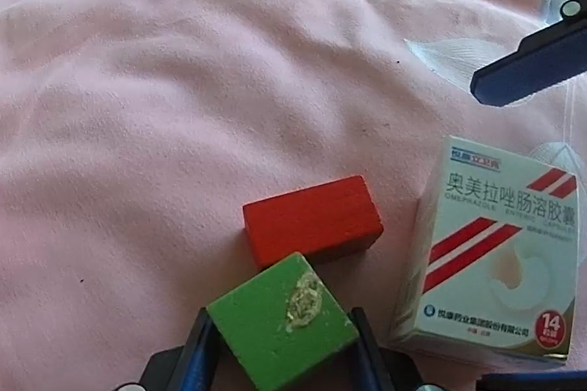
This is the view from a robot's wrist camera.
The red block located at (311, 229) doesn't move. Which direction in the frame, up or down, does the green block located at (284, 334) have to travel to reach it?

up

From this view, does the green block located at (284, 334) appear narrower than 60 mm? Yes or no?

yes

